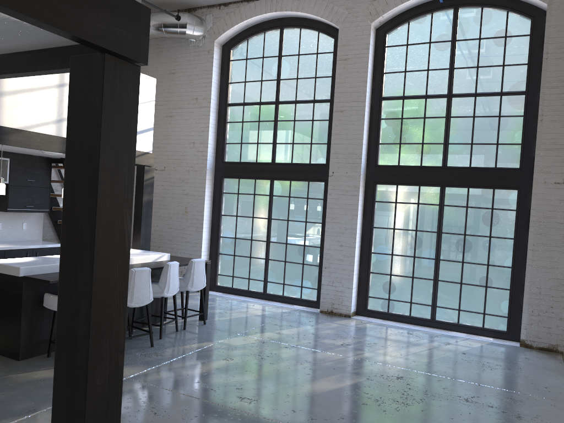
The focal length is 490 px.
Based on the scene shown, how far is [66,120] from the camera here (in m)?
5.91

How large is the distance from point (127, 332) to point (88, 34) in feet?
17.5

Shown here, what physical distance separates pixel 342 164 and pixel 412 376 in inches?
149

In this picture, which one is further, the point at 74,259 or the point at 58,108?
the point at 58,108

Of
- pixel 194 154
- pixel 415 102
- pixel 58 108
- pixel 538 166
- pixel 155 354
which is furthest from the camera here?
pixel 194 154

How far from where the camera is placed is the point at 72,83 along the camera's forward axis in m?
1.60

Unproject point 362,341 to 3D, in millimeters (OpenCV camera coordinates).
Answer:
(1083, 1639, 6552)

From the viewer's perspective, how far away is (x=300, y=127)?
870 cm

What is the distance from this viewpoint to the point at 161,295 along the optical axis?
603cm

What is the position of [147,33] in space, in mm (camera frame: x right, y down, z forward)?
(-460, -634, 1668)

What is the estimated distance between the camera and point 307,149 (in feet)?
28.3

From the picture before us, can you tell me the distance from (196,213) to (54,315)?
14.5 feet

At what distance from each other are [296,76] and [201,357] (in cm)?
539

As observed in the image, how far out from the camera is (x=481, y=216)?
7347mm

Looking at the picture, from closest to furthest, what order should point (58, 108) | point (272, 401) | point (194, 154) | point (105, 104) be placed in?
point (105, 104) < point (272, 401) < point (58, 108) < point (194, 154)

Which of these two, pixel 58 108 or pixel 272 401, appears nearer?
pixel 272 401

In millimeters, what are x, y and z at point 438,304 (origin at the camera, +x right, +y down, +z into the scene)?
(2438, 1340, 7625)

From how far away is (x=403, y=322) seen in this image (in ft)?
25.6

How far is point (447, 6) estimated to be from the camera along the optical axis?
752cm

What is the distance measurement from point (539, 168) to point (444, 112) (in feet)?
5.44

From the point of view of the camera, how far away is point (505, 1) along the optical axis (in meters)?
7.15

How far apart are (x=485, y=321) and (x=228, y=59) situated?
644 centimetres

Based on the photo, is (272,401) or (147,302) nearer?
(272,401)
